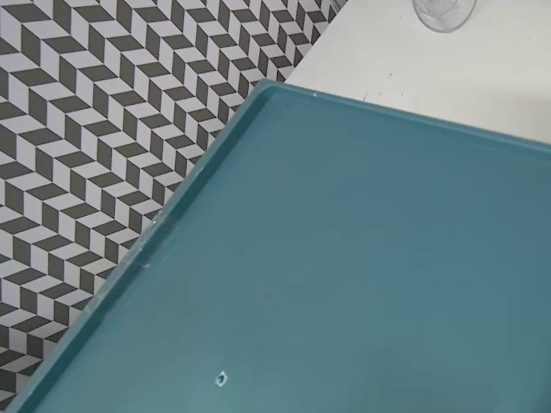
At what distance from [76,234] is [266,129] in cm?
59.6

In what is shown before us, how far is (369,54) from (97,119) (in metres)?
0.382

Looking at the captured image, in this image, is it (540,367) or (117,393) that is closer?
(540,367)

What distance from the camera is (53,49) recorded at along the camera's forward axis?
664 mm

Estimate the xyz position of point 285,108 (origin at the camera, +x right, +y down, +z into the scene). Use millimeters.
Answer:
(7, -39, 200)

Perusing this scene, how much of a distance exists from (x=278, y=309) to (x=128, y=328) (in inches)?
2.84

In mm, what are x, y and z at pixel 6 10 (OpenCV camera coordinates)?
(-289, -204, 636)

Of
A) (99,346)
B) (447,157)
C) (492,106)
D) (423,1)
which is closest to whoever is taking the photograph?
(447,157)

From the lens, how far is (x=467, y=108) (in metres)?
0.458

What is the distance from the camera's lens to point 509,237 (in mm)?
99

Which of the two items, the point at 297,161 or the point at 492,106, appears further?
the point at 492,106

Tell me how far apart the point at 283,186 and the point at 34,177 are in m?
0.597

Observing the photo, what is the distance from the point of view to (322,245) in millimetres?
142

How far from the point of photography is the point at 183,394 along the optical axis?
5.77 inches

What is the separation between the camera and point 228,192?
193 mm

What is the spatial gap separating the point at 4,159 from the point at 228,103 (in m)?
0.296

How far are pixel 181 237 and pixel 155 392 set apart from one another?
0.201 feet

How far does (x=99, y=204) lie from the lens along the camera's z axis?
734 mm

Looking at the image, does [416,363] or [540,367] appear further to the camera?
[416,363]

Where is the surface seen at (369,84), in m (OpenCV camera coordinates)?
(0.130, -0.153, 0.596)

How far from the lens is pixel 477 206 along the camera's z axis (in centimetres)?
11.0

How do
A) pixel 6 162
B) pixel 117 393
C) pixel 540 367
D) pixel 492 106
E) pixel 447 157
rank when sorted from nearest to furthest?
pixel 540 367
pixel 447 157
pixel 117 393
pixel 492 106
pixel 6 162

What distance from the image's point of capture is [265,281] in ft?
0.493
